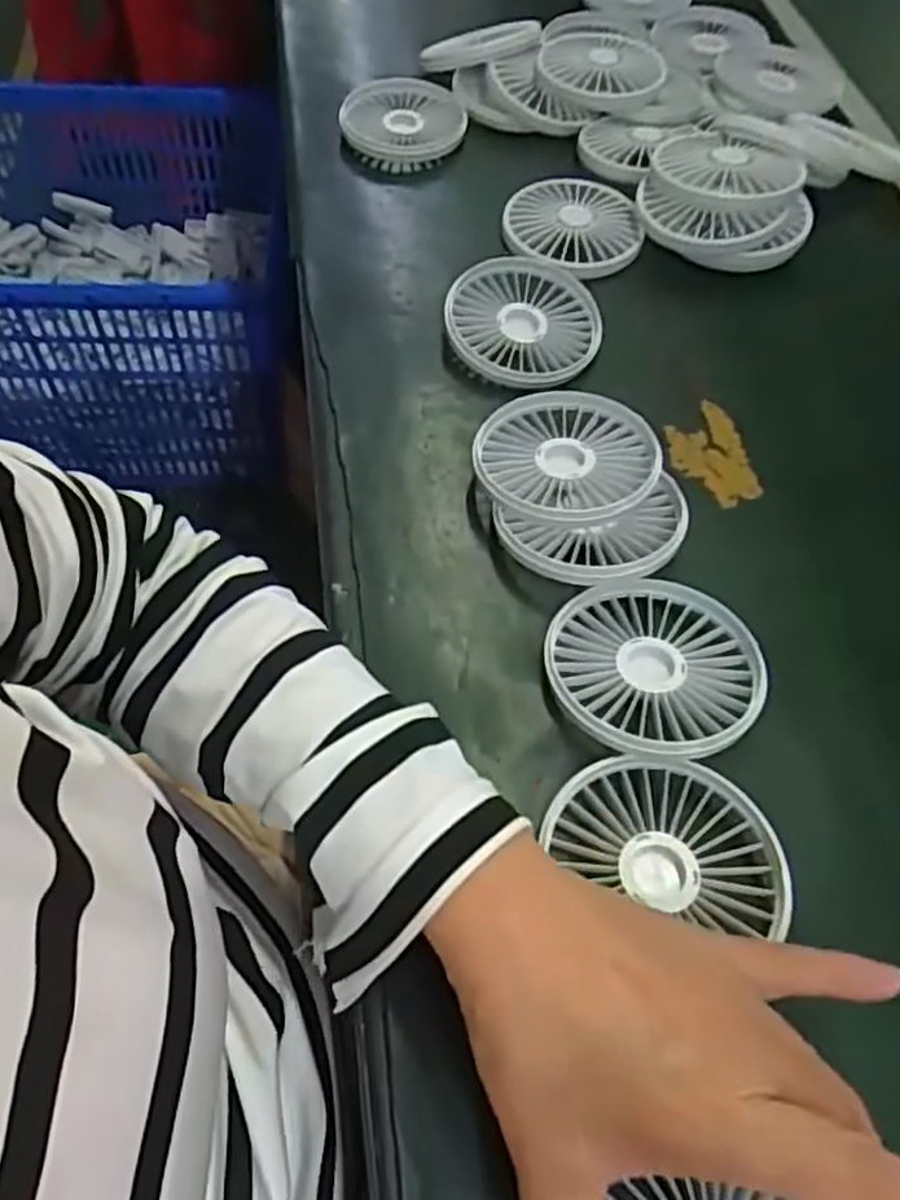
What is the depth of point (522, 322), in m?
0.447
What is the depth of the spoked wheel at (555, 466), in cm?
39.5
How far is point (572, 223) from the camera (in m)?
0.502
